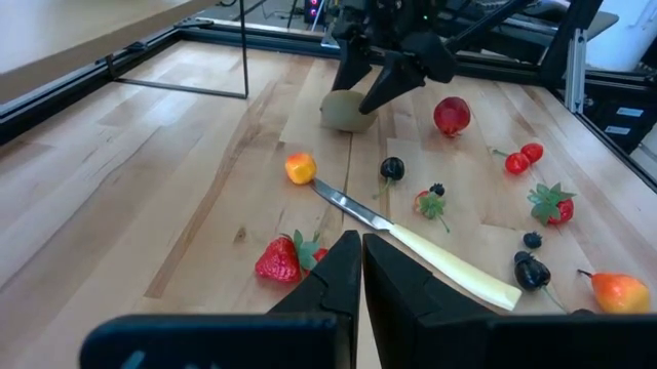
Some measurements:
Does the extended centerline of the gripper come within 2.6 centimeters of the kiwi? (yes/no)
Yes.
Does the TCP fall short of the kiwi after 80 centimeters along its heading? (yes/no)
No.
